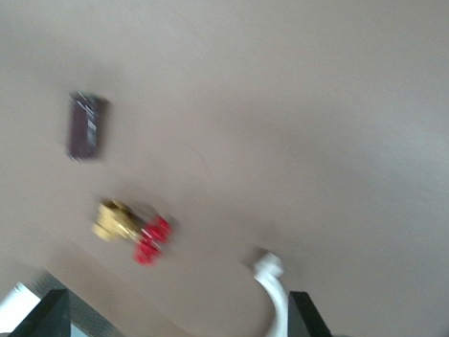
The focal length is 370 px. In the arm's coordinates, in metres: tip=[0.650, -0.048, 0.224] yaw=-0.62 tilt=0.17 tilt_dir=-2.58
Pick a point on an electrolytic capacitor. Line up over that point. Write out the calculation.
Electrolytic capacitor: pixel (86, 124)
Going straight down, the gripper lands at: (205, 178)
Gap right in the image ≈ -0.110 m
Gap up in the image ≈ 0.060 m
Image right, in the arm's axes = (cos(yaw), sin(yaw)) = (cos(-0.62), sin(-0.62)) = (0.814, -0.581)
Image up, in the arm's axes = (-sin(yaw), cos(yaw)) = (0.581, 0.814)
Move = gap right × image right + gap up × image up = -0.110 × (0.814, -0.581) + 0.060 × (0.581, 0.814) = (-0.055, 0.113) m
New position = tip + move = (0.650, -0.048) + (-0.055, 0.113) = (0.595, 0.065) m
Distance to move = √((-0.055)² + 0.113²) = 0.126 m
Lined up to begin with (within 0.02 m)? 0.126 ≥ 0.02, so no
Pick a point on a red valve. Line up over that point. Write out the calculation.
Red valve: pixel (133, 229)
Going straight down, the gripper lands at: (205, 178)
Gap right in the image ≈ -0.073 m
Gap up in the image ≈ -0.047 m
Image right, in the arm's axes = (cos(yaw), sin(yaw)) = (cos(-0.62), sin(-0.62)) = (0.814, -0.581)
Image up, in the arm's axes = (-sin(yaw), cos(yaw)) = (0.581, 0.814)
Move = gap right × image right + gap up × image up = -0.073 × (0.814, -0.581) + (-0.047) × (0.581, 0.814) = (-0.087, 0.004) m
New position = tip + move = (0.650, -0.048) + (-0.087, 0.004) = (0.563, -0.044) m
Distance to move = √((-0.087)² + 0.004²) = 0.087 m
Lined up to begin with (within 0.02 m)? 0.087 ≥ 0.02, so no
